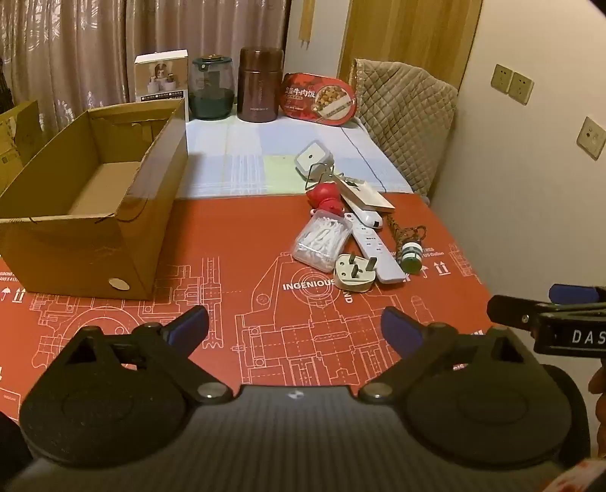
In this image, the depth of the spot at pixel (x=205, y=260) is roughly 35.2 cm.
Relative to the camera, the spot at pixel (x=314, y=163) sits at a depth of 48.3 cm.
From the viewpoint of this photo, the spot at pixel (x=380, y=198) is 48.6 cm away.
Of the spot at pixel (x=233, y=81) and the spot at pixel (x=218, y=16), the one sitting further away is the spot at pixel (x=218, y=16).
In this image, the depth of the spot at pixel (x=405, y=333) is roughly 10.5 cm.
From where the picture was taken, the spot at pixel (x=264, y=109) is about 66.3 cm away.
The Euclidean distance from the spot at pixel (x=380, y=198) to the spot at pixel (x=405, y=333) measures 41.2 cm.
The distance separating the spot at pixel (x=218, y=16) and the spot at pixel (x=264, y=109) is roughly 100.0 cm.
